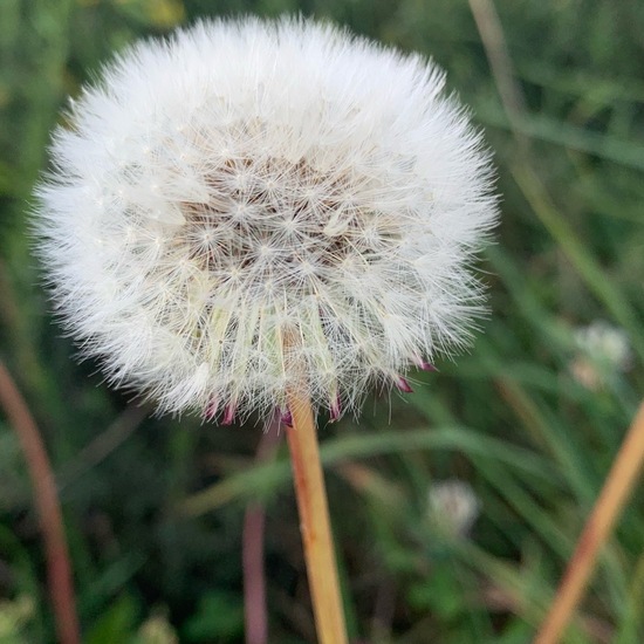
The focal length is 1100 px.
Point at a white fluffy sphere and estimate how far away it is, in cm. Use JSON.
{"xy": [265, 216], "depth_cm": 10.8}
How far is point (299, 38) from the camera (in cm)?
11.8
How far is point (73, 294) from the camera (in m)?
0.111
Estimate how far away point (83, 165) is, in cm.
11.3
